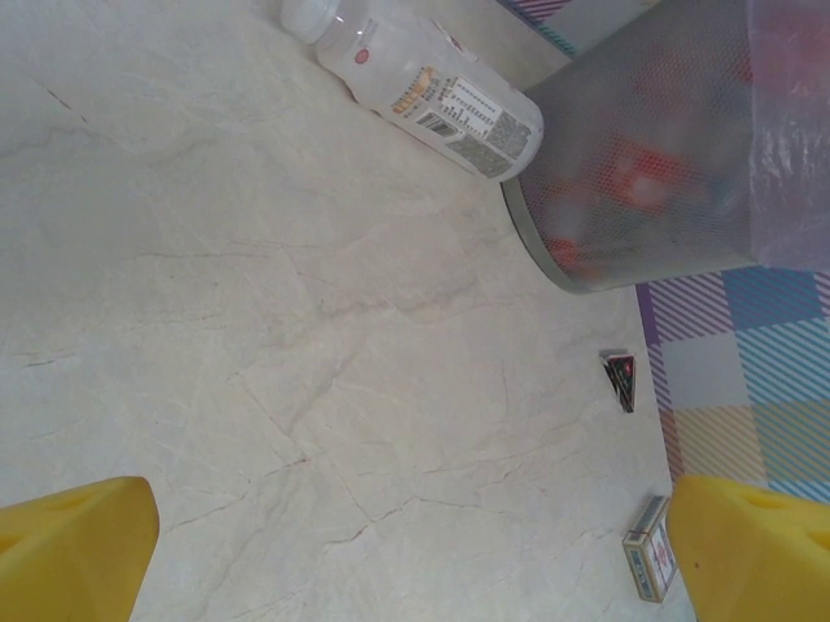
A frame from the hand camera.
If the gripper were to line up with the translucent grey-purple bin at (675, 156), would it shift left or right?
Going by the photo, right.
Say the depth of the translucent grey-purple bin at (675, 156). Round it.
About 0.35 m from the camera.
